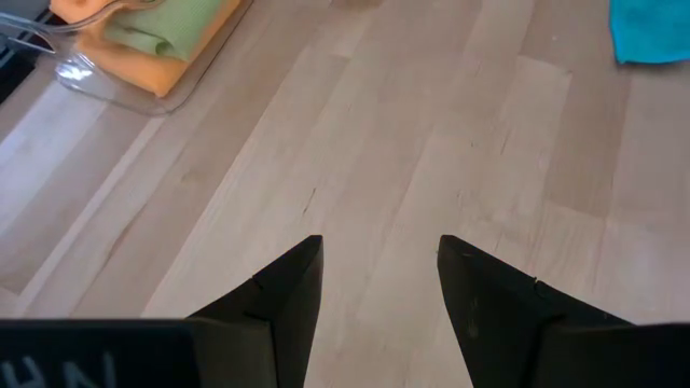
Question: In photo terms, if a rope tied to the orange cloth near (152, 71) is pulled rightwards, does the orange cloth near (152, 71) move toward the centre or away from the centre?
Answer: toward the centre

Question: Taking x to grow rightward, would the offset dx = x_object - x_centre for the orange cloth near (152, 71) be positive or negative?
Answer: negative

